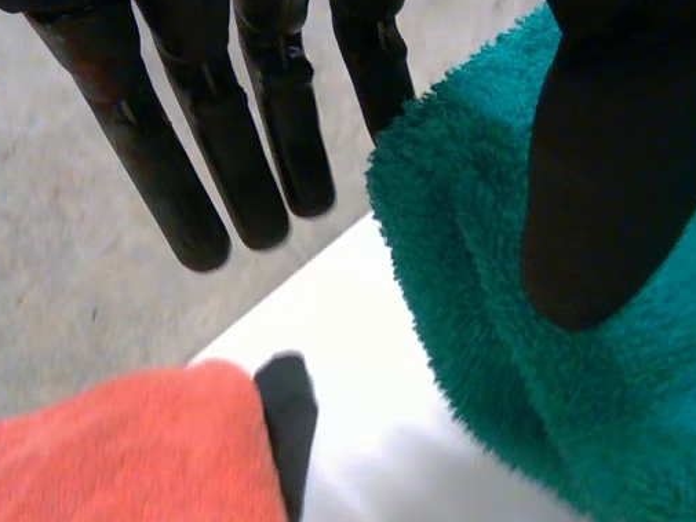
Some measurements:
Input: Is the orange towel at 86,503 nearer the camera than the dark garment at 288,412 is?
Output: Yes.
